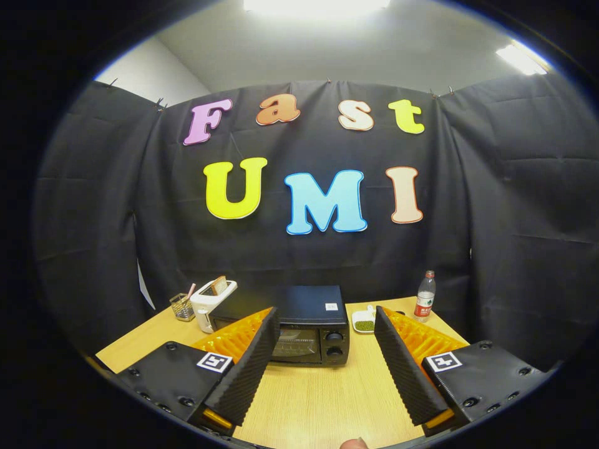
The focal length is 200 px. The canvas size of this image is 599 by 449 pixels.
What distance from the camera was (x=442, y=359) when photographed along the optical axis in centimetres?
5.2

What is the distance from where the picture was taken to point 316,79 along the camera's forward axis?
0.942m

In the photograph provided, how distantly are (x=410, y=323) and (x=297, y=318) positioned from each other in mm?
364

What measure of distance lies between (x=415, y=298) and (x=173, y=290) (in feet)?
4.113

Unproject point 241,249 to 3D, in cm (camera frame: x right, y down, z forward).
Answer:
(-28.2, 13.5, 94.9)

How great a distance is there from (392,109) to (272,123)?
0.691 meters

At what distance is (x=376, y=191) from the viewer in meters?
0.919

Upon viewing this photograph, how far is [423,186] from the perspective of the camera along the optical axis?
0.902 metres

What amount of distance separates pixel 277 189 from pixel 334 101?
0.673 m

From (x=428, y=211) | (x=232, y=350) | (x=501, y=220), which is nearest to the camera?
(x=232, y=350)

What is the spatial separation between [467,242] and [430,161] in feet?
1.757

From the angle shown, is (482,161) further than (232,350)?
Yes

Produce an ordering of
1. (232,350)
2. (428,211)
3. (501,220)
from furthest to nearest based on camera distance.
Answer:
(428,211), (501,220), (232,350)

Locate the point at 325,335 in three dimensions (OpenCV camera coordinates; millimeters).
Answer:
(48, 283, 389)

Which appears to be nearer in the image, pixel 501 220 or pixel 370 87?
pixel 501 220

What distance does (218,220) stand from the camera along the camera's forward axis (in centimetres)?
96.2

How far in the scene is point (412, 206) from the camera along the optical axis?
901mm

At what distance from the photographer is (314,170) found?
37.25 inches

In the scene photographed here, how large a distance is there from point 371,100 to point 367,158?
0.473 m

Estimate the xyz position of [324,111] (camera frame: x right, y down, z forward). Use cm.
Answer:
(11.0, -71.2, 95.4)

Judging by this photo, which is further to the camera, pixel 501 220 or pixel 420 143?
pixel 420 143

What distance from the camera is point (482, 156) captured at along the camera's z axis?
25.00 inches

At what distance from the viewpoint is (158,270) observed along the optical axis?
3.196 feet
